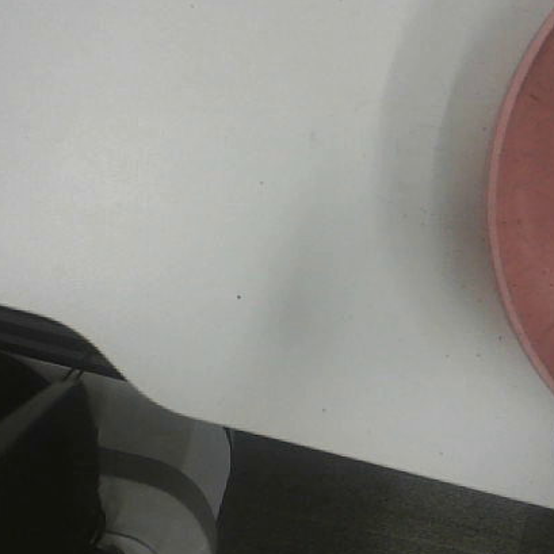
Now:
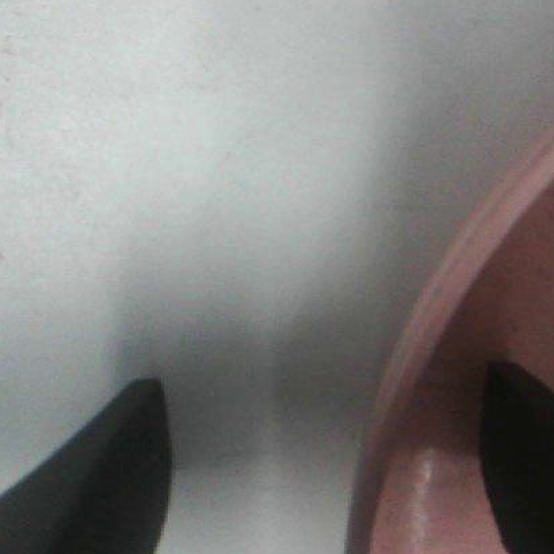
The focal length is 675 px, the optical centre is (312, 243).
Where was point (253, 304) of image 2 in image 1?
[471, 53]
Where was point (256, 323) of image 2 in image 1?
[471, 63]
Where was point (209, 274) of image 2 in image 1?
[455, 34]
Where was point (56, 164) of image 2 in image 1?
out of view
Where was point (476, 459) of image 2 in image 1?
on the gripper
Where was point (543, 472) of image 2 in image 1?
on the gripper
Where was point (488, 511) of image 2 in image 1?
on the gripper
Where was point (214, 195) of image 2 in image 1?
out of view
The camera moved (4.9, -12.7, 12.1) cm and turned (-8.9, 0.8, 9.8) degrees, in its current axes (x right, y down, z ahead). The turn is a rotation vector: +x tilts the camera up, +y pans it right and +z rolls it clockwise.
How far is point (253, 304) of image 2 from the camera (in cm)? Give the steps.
Match in image 1: (471, 53)
Lens distortion: small
With the camera's turn undone = (471, 53) rotated by (8.9, -0.8, -9.8) degrees = (425, -91)
Disparity in y = -91 - 304 = -395 px
Pixels from centre = -91 - 243 = -334 px
Depth = (focal length * move down - pixels from centre * move ahead) / disparity = (675 * (-12.7) - (-334) * 12.1) / (-395) = (-8572.5 - (-4041.4)) / (-395) = -4531.1 / (-395) = 11.5 cm
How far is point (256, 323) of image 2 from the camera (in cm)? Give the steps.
Match in image 1: (471, 63)
Lens distortion: small
With the camera's turn undone = (471, 63) rotated by (8.9, -0.8, -9.8) degrees = (426, -80)
Disparity in y = -80 - 323 = -403 px
Pixels from centre = -80 - 243 = -323 px
Depth = (focal length * move down - pixels from centre * move ahead) / disparity = (675 * (-12.7) - (-323) * 12.1) / (-403) = (-8572.5 - (-3908.3)) / (-403) = -4664.2 / (-403) = 11.6 cm
